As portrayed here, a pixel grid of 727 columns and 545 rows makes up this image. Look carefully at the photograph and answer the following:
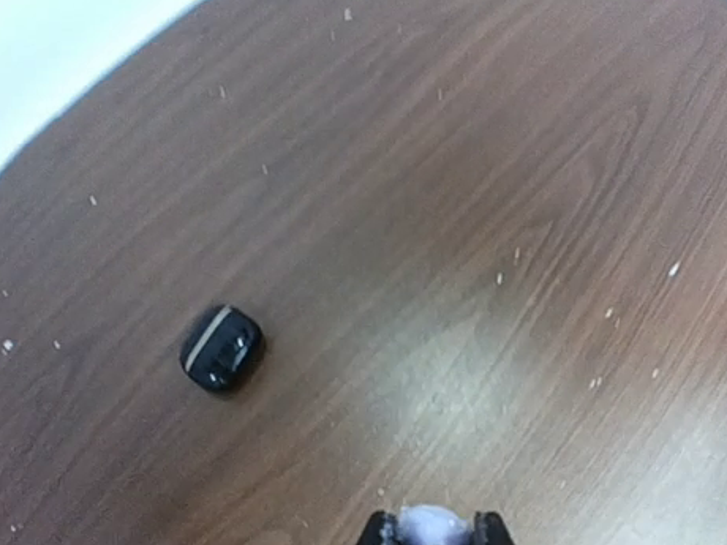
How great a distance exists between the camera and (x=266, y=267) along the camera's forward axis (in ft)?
1.188

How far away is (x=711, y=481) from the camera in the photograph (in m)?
0.262

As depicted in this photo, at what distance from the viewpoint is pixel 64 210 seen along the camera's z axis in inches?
16.20

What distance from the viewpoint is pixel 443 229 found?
35.6 centimetres

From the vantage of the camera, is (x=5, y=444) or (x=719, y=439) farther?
(x=5, y=444)

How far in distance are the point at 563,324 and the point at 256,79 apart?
1.051ft

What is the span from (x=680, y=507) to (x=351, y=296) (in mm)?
250

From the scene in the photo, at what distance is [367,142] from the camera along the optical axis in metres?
0.393

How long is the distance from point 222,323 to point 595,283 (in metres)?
0.241

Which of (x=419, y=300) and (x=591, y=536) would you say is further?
(x=419, y=300)

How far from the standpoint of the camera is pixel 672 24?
413 millimetres

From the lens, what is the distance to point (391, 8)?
454 millimetres

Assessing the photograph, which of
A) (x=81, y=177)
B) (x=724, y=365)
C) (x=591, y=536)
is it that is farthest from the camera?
(x=81, y=177)

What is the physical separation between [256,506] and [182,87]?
0.354 meters

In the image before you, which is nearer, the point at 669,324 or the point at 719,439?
the point at 719,439

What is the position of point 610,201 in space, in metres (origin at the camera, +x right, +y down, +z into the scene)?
(0.175, -0.051, 0.348)

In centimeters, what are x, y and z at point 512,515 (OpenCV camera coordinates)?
(8.3, 14.2, 27.7)

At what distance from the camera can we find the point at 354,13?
0.457 meters

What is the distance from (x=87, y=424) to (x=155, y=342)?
79 millimetres

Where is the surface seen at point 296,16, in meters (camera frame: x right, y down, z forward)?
(-0.069, -0.242, 0.466)

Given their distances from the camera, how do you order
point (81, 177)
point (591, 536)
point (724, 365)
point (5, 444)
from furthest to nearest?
point (81, 177)
point (5, 444)
point (724, 365)
point (591, 536)

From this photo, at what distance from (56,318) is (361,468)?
26.1 centimetres

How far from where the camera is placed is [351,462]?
0.997ft
